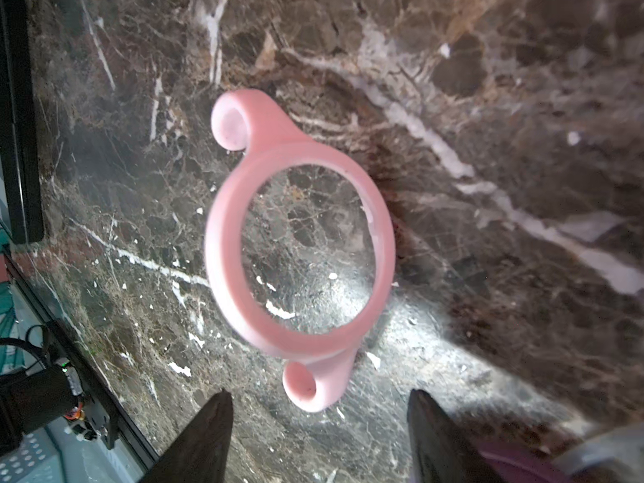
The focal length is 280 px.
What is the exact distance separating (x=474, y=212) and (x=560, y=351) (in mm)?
50

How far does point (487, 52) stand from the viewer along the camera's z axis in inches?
3.52

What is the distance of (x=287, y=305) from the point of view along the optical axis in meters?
0.153

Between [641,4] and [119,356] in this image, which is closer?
[641,4]

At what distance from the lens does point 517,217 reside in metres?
0.093

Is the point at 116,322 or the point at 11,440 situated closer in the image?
the point at 116,322

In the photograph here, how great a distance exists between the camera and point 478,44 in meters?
0.090

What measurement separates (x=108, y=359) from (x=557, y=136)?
0.422m

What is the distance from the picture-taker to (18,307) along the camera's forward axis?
50.4 centimetres

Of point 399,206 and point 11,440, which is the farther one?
point 11,440

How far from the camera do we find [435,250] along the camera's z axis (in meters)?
0.108

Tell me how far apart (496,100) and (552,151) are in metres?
0.022

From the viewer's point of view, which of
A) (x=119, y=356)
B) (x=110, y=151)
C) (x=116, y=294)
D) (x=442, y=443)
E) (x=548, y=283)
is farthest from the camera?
(x=119, y=356)

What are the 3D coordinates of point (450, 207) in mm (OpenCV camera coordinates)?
(46, -11, 103)

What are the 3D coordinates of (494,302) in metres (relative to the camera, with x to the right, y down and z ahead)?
(0.061, 0.020, 0.101)

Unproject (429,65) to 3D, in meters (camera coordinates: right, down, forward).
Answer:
(0.037, -0.056, 0.098)

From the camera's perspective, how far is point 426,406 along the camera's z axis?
8.3cm

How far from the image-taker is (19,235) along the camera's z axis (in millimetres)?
332

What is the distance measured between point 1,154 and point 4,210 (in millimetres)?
73

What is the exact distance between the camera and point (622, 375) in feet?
0.284

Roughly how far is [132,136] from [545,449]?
0.915ft

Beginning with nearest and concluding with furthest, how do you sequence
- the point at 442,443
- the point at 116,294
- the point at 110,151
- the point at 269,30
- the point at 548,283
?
the point at 442,443, the point at 548,283, the point at 269,30, the point at 110,151, the point at 116,294

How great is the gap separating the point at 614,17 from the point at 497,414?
11.9cm
